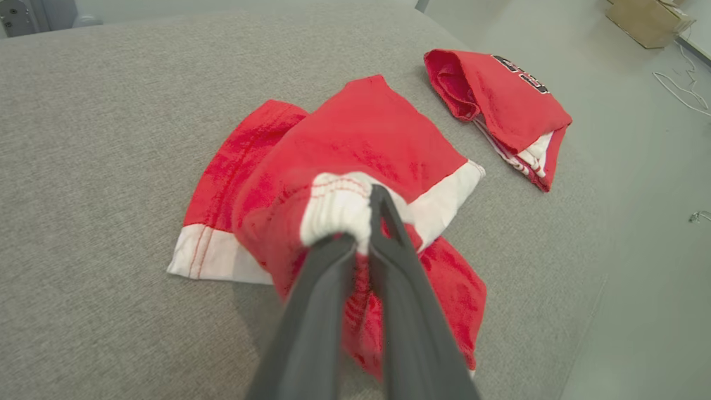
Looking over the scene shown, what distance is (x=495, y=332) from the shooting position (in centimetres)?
26.5

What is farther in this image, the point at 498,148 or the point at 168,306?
the point at 498,148

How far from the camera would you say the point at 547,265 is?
1.076ft

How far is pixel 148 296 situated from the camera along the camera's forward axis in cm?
18.4

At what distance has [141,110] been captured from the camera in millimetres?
243

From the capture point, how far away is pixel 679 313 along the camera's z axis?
98.9 cm

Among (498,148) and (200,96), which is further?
(498,148)

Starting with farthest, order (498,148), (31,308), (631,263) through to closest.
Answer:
(631,263)
(498,148)
(31,308)

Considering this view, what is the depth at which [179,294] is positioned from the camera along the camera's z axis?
7.47 inches

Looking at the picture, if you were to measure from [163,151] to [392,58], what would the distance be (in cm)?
28.6

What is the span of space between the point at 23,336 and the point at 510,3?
2572 millimetres

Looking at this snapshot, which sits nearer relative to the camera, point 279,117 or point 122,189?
point 122,189

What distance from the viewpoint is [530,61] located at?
5.538ft

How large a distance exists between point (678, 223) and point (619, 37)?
179.0cm

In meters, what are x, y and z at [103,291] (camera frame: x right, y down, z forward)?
(-0.132, 0.048, 0.177)

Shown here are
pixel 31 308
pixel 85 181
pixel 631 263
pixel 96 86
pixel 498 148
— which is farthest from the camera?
pixel 631 263

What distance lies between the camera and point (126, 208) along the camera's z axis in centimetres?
20.3

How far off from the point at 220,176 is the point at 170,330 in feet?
0.31

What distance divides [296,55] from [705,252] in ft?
5.33

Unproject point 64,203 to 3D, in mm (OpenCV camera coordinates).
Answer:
(-168, 3, 191)

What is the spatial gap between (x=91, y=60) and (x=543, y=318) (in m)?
0.43

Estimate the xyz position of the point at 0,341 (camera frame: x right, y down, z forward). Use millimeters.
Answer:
(-164, 66, 151)

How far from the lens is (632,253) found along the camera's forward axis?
106.3 centimetres
